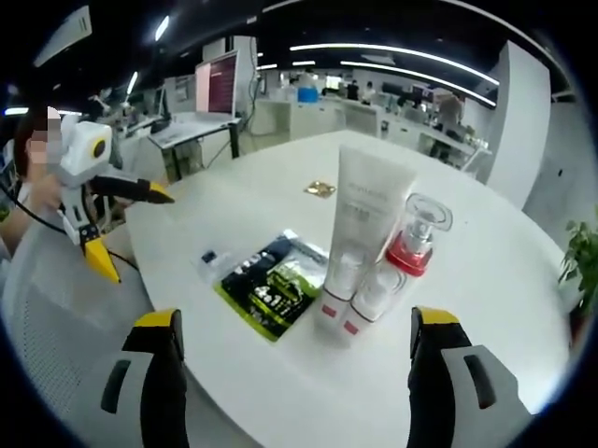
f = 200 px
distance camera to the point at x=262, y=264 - 28.6 cm
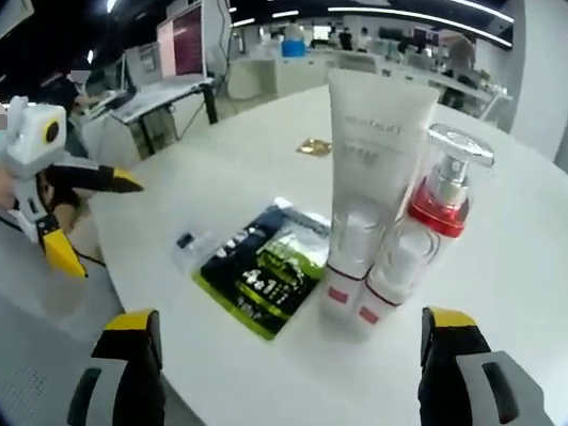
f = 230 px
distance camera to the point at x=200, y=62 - 47.9 cm
